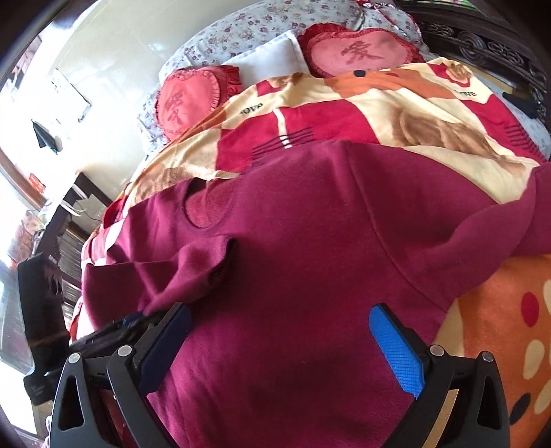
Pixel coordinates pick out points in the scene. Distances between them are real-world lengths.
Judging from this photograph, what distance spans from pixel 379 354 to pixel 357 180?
12.9 centimetres

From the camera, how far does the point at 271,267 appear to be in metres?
0.169

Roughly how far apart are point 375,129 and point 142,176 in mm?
454

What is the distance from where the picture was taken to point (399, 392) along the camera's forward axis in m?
0.097

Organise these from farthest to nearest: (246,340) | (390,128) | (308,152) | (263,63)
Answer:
(263,63) → (390,128) → (308,152) → (246,340)

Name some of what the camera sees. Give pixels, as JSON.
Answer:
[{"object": "white pillow", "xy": [269, 55]}, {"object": "dark desk", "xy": [64, 214]}]

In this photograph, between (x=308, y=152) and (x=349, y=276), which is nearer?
(x=349, y=276)

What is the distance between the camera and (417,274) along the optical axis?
0.120 m

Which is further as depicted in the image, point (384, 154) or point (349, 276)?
point (384, 154)

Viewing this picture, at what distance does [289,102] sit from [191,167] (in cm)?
21.9

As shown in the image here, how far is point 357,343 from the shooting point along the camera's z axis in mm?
123

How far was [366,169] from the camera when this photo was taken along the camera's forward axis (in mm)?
158

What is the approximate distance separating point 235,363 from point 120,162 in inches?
66.26

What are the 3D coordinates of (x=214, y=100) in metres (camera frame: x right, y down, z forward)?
(-0.185, -0.426, 0.503)

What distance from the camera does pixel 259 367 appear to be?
0.144 metres

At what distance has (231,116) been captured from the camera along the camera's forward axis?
0.389 meters

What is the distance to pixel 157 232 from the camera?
0.814 ft

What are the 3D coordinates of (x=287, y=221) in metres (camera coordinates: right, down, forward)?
(0.008, -0.019, 0.172)
